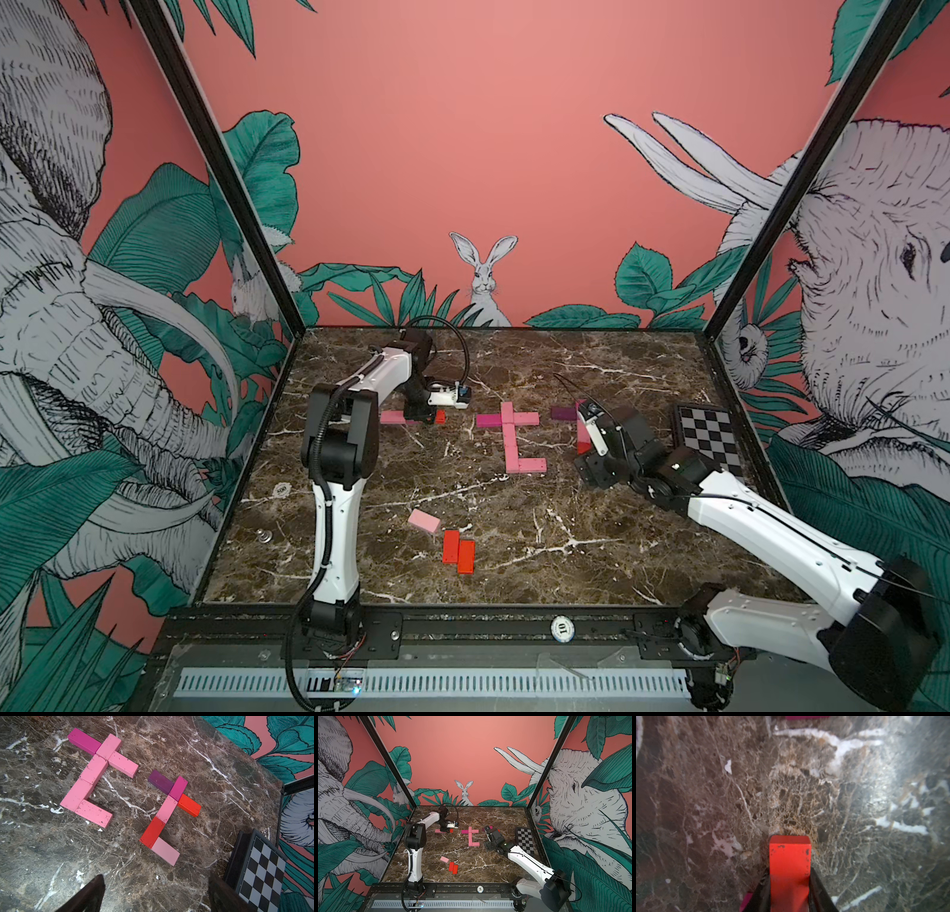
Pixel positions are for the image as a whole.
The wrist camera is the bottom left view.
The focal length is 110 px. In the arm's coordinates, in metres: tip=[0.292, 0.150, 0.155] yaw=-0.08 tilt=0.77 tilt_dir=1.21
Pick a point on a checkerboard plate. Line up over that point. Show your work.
Checkerboard plate: pixel (265, 868)
Going straight down, the gripper lands at: (138, 861)
Gap right in the image ≈ 0.312 m
Gap up in the image ≈ -0.017 m
Image right, in the arm's axes = (cos(yaw), sin(yaw)) = (cos(-0.08), sin(-0.08)) = (0.997, -0.080)
Image up, in the arm's axes = (-sin(yaw), cos(yaw)) = (0.080, 0.997)
Move = gap right * image right + gap up * image up = 0.312 * (0.997, -0.080) + (-0.017) * (0.080, 0.997) = (0.310, -0.042) m
New position = tip + move = (0.292, 0.150) + (0.310, -0.042) = (0.602, 0.108) m
Distance to move = sqrt(0.310^2 + (-0.042)^2) = 0.313 m
Lined up to begin with (within 0.02 m)? 0.313 >= 0.02, so no
